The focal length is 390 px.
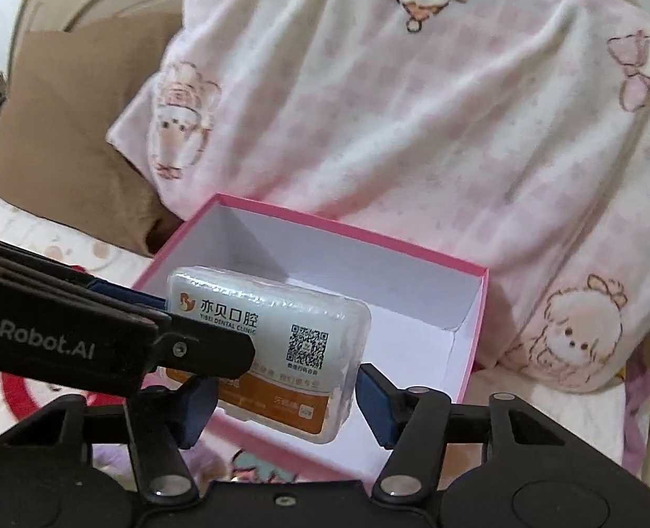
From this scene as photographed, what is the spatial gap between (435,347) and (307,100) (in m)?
0.27

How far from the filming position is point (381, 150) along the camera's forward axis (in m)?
0.34

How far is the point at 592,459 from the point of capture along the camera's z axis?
55mm

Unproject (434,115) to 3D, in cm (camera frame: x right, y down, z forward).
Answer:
(9.4, -12.5, 30.4)

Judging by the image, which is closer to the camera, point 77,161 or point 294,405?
point 294,405

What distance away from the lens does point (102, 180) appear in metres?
0.46

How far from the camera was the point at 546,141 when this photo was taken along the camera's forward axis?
27.1cm

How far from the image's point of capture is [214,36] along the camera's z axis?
13.00 inches

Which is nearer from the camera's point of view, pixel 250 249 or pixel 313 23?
pixel 313 23

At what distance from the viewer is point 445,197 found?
338mm

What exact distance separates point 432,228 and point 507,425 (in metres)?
0.29

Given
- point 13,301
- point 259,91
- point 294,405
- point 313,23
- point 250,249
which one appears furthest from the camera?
point 250,249

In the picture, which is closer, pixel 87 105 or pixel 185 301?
pixel 185 301

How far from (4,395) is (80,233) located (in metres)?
0.27

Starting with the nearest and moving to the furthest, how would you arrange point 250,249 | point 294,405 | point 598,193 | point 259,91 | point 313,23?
point 294,405, point 598,193, point 313,23, point 259,91, point 250,249

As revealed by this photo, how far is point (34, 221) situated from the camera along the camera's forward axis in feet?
1.76

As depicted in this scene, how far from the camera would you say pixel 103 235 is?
479mm

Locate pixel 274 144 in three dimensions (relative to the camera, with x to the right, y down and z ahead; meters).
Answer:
(-0.048, -0.118, 0.372)

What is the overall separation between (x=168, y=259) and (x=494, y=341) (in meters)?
0.33

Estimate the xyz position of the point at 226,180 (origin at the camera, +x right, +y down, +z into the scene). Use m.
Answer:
(-0.103, -0.089, 0.399)

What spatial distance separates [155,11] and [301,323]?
613 millimetres

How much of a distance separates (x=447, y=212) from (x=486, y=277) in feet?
0.23

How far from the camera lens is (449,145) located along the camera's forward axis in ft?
1.03
